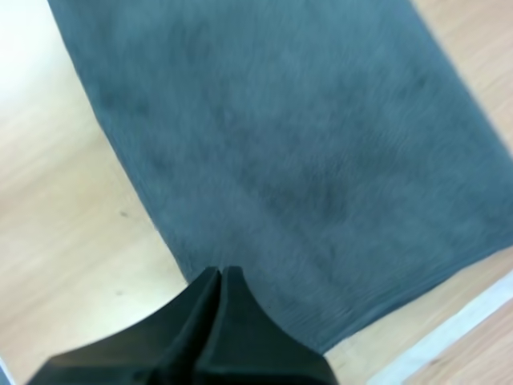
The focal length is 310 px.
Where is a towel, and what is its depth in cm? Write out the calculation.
Position in the image: (304, 143)
Edge pixels: (142, 201), (431, 35)
Apparent span = √((431 - 142)² + (201 - 35)²) = 333 px
Actual span ≈ 19.2 cm
Distance from the camera = focal length · actual span / apparent span = 310 · 19.2 / 333 = 17.9 cm
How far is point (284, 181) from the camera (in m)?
0.171
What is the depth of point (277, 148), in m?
0.177
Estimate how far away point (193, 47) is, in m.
0.183
